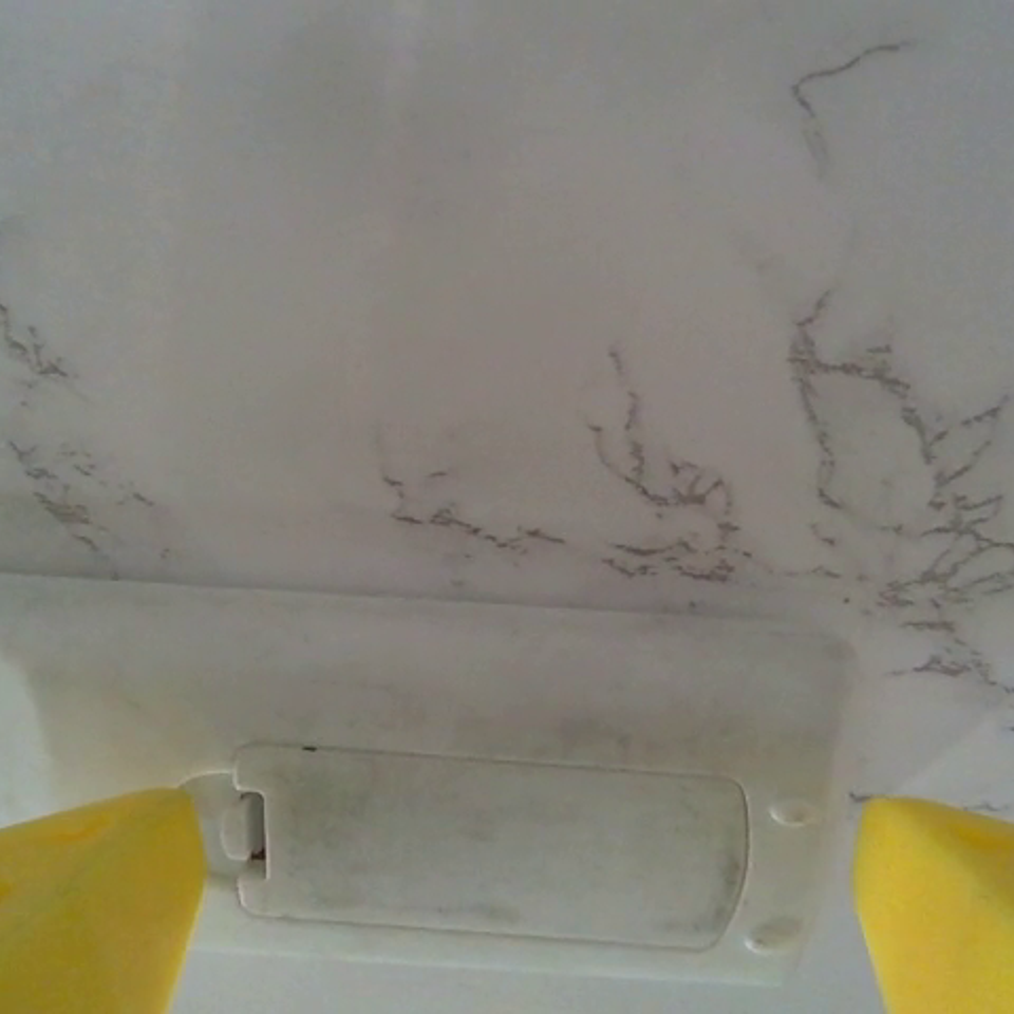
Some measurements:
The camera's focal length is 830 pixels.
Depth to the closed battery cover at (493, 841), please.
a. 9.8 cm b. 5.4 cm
a.
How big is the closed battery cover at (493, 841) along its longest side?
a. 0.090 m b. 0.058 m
b.
